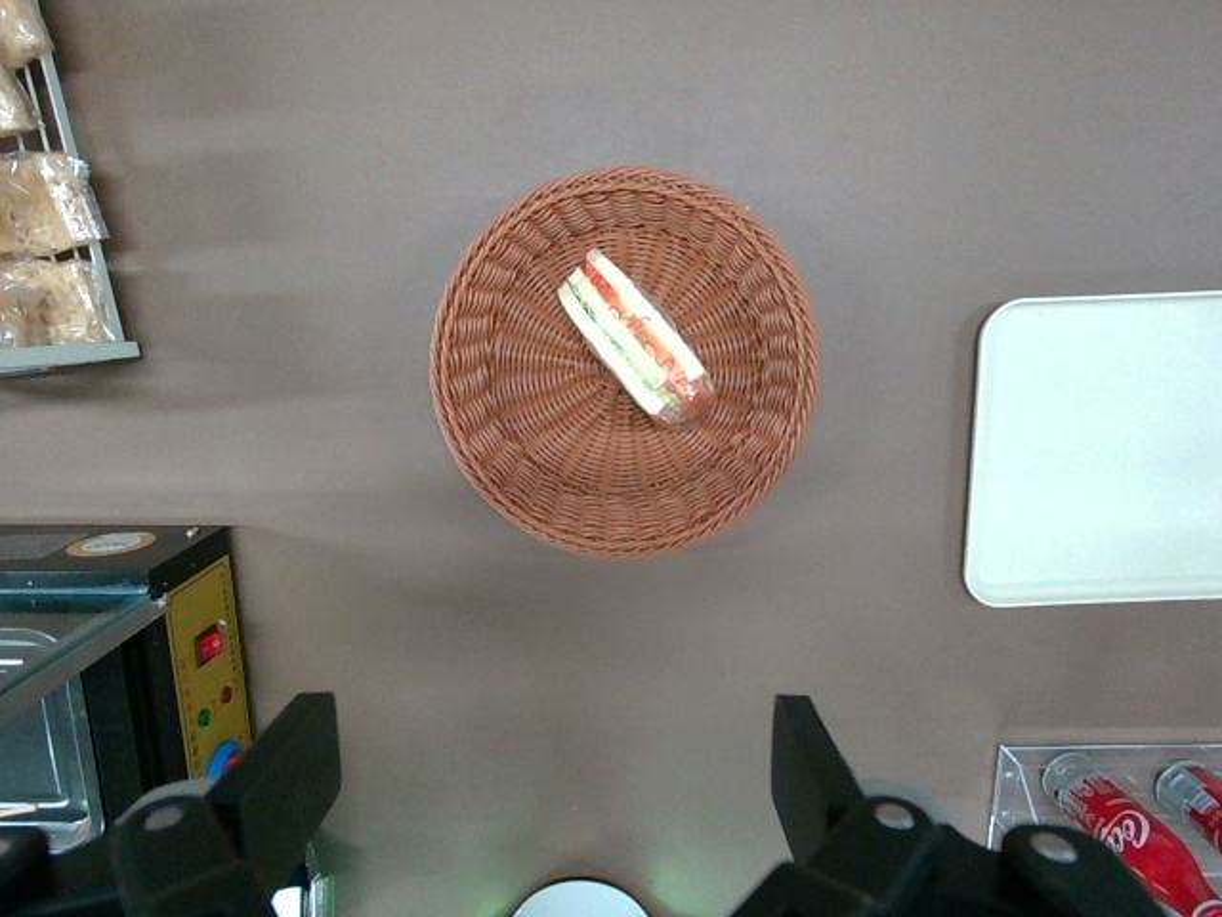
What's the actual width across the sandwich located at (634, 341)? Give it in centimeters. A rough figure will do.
Approximately 5 centimeters.
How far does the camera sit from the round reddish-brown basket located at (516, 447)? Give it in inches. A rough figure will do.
It's roughly 24 inches from the lens.
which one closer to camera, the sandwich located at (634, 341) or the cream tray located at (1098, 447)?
The sandwich is nearer the lens.
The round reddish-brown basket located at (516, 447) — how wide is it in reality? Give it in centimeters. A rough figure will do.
Looks like 29 centimeters.
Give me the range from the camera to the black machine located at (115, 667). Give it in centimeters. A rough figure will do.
It's 52 centimeters away.
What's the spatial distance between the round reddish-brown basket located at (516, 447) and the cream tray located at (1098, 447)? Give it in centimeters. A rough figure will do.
~49 centimeters
